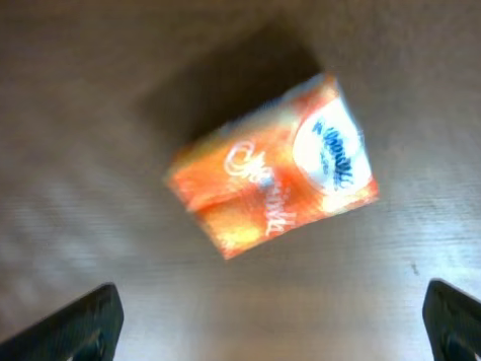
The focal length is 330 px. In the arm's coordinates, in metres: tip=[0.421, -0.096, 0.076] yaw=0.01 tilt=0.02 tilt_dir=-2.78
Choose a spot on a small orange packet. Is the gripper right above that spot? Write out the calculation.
Small orange packet: pixel (272, 175)
Spot straight below the gripper: (275, 211)
Error right in the image ≈ -0.002 m
Error up in the image ≈ 0.016 m
Image right, in the arm's axes = (cos(yaw), sin(yaw)) = (cos(0.01), sin(0.01)) = (1.000, 0.010)
Image up, in the arm's axes = (-sin(yaw), cos(yaw)) = (-0.010, 1.000)
Move = error right * image right + error up * image up = -0.002 * (1.000, 0.010) + 0.016 * (-0.010, 1.000) = (-0.002, 0.016) m
Target = tip + move = (0.421, -0.096) + (-0.002, 0.016) = (0.419, -0.080) m
Distance to move = sqrt((-0.002)^2 + 0.016^2) = 0.016 m
Lined up (within 0.02 m)? 0.016 < 0.02, so yes
